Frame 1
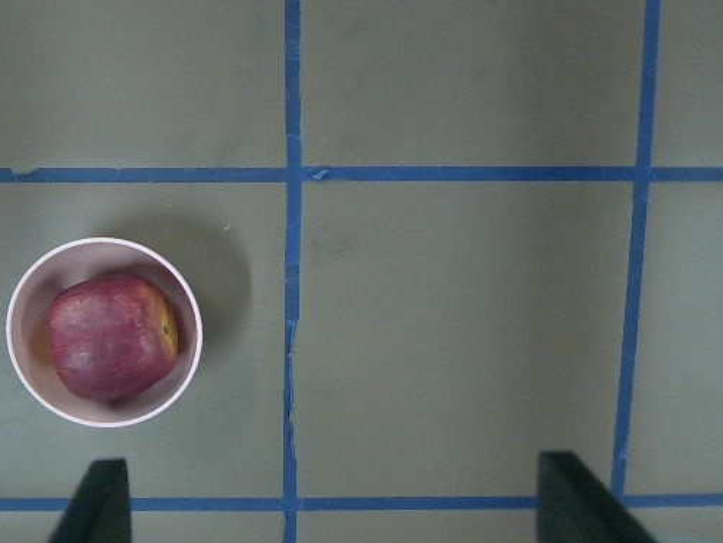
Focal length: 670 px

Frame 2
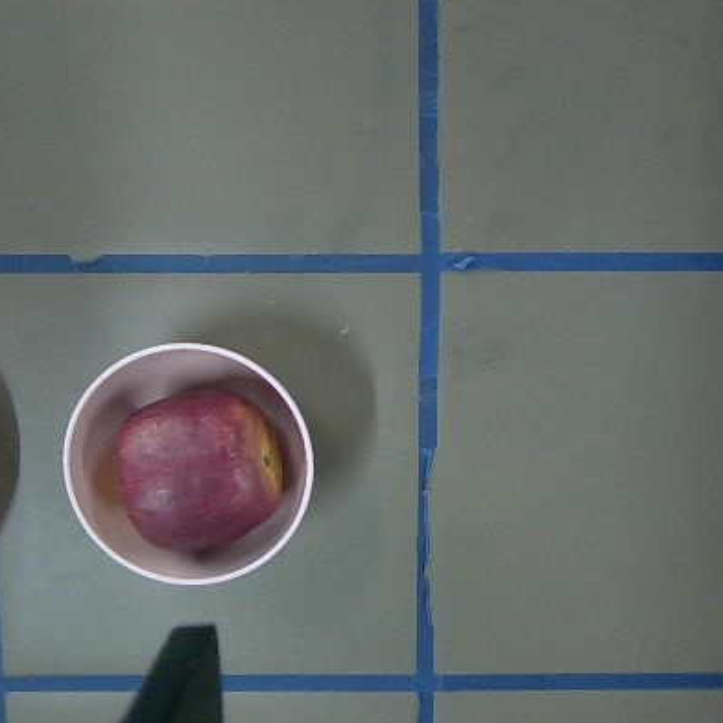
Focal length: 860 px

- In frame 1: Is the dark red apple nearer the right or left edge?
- Left
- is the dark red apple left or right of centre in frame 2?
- Left
